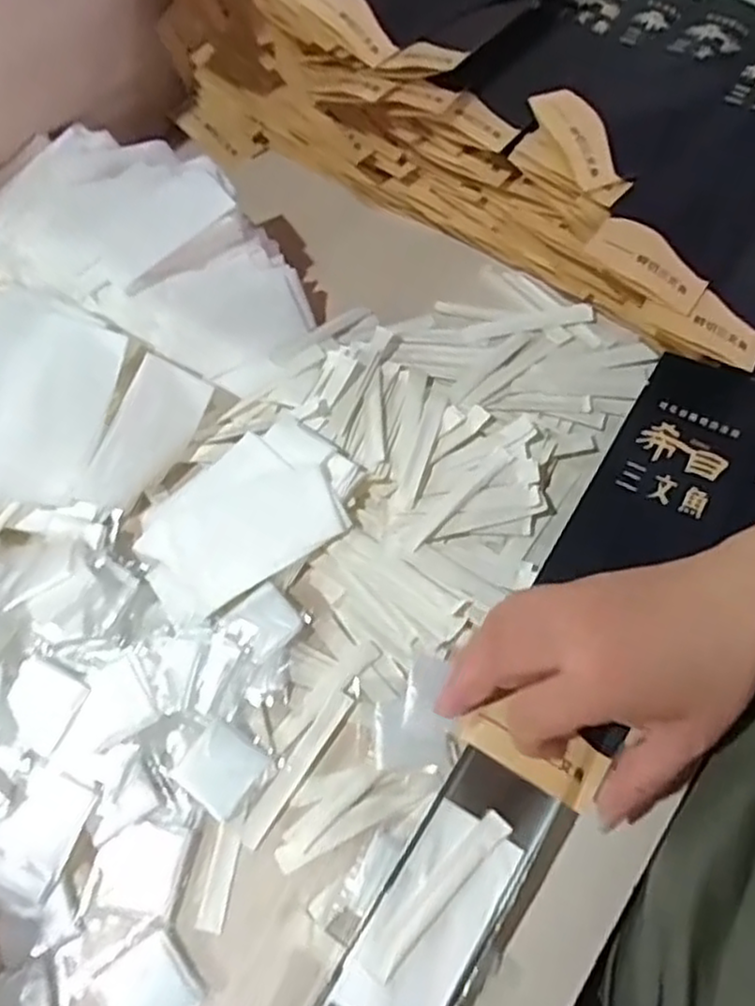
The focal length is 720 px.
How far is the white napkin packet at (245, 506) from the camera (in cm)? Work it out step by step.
Opposite edges: (154, 589), (349, 460)
Physical span ~ 14.2 cm
Apparent span = sqrt((349 - 154)**2 + (589 - 460)**2) = 234 px
Distance from the camera = focal length * physical span / apparent span = 720 * 14.2 / 234 = 43.7 cm
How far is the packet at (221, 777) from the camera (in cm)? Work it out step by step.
Opposite edges: (246, 738), (194, 801)
Physical span ~ 4.3 cm
Apparent span = sqrt((246 - 194)**2 + (801 - 738)**2) = 82 px
Distance from the camera = focal length * physical span / apparent span = 720 * 4.3 / 82 = 37.8 cm
